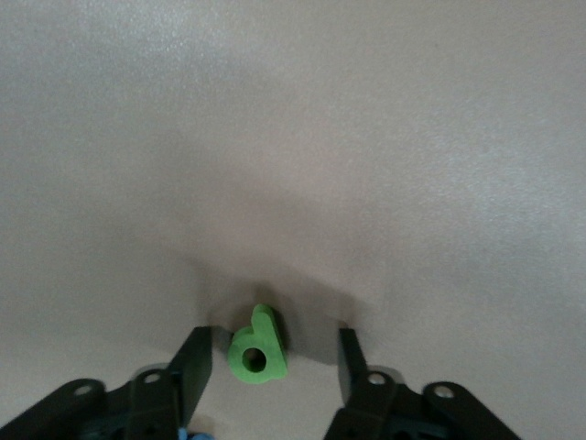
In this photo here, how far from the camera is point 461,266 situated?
0.144m

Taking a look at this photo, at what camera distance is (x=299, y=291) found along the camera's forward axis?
0.149 metres

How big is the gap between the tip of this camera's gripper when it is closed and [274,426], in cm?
3.3

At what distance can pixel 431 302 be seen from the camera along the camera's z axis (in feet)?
0.485

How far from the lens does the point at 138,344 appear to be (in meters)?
0.158

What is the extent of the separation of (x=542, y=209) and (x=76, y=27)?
18.9 cm

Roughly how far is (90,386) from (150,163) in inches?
3.16

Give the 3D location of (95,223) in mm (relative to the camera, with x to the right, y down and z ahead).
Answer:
(-83, 0, 146)

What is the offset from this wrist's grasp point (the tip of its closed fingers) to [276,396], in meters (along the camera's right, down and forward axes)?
(0.001, 0.017, -0.003)

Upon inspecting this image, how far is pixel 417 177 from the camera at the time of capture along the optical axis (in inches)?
5.38

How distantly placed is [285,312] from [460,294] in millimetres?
73

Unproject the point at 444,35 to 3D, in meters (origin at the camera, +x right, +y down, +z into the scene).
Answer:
(0.053, -0.067, 0.125)

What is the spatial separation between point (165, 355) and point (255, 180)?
9.0cm

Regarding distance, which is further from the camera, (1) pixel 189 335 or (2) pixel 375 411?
(1) pixel 189 335

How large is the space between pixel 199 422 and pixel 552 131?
19.4 centimetres

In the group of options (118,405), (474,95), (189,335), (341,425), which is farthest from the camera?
(189,335)

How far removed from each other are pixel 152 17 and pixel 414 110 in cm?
10.1

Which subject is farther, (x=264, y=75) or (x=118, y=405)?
(x=264, y=75)

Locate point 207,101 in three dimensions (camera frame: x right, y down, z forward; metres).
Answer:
(-0.033, -0.046, 0.133)

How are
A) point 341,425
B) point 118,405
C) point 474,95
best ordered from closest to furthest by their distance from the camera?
point 341,425 → point 118,405 → point 474,95

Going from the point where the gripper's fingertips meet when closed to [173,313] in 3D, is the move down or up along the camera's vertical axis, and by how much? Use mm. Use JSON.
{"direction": "up", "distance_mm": 24}

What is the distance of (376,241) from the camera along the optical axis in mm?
143

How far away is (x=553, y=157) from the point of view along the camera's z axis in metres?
0.133

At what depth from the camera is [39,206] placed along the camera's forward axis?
0.145 m

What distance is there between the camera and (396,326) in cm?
15.1

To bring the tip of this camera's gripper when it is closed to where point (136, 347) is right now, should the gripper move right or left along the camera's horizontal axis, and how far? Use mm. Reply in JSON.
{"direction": "left", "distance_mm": 61}
